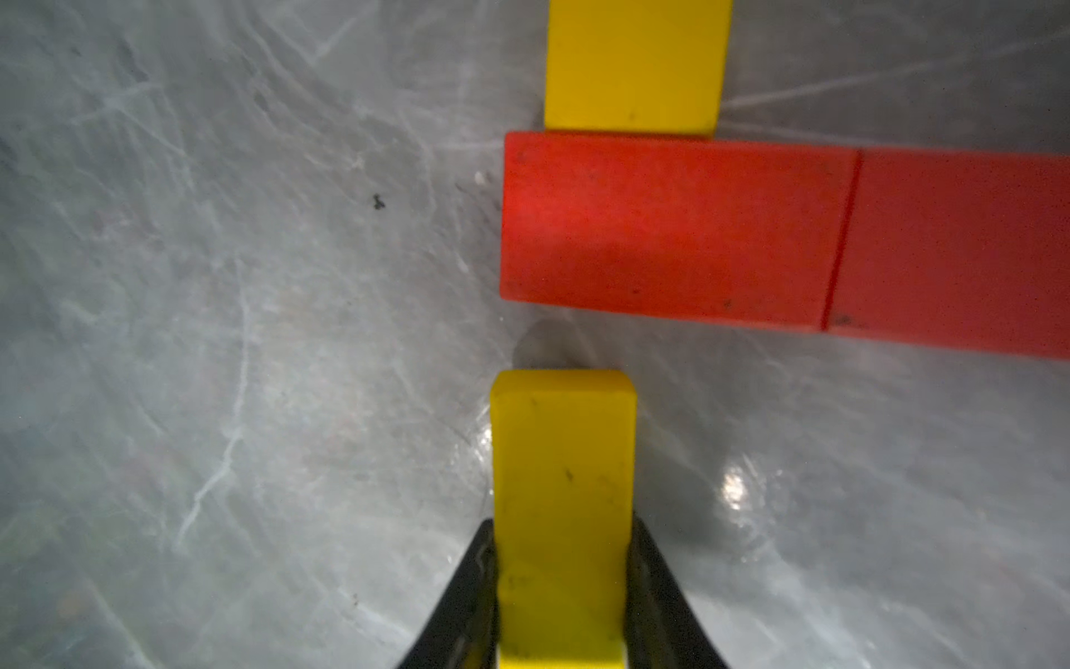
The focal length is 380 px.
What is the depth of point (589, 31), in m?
0.06
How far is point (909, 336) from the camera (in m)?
0.07
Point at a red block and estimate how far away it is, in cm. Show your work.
Location: (655, 226)
Endpoints: (502, 220), (841, 240)
Size in pixels = √((841 - 502)² + (240 - 220)²) = 340 px
Real size ≈ 5.8 cm
Distance from the camera = focal length × real size / size in pixels = 380 × 5.8 / 340 = 6.5 cm
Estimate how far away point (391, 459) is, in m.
0.10
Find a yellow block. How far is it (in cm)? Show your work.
Location: (562, 416)
Endpoints: (495, 519), (631, 519)
Size in pixels = 631 - 495 = 136 px
Real size ≈ 3.0 cm
Distance from the camera = focal length × real size / size in pixels = 380 × 3.0 / 136 = 8.4 cm
